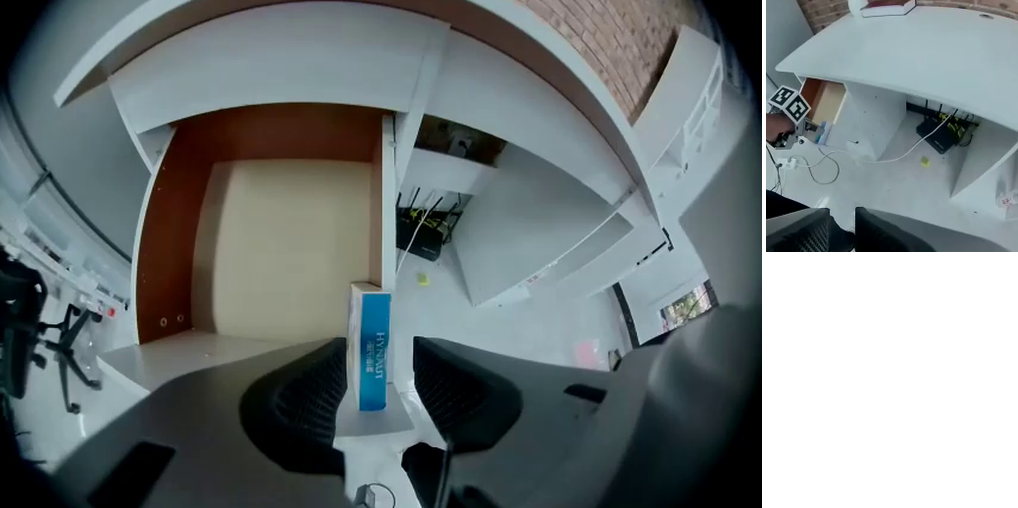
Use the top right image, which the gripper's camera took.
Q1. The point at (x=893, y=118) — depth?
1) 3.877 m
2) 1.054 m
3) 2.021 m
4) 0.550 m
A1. 2

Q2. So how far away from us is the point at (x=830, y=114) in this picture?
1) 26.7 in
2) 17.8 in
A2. 1

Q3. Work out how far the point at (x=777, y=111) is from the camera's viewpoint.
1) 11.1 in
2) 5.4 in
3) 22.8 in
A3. 1

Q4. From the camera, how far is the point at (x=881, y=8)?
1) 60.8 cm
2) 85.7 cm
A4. 1

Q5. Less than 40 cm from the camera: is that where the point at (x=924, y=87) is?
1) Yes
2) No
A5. 1

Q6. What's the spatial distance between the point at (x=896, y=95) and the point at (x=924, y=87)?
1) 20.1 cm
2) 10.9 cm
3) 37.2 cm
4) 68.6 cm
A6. 4

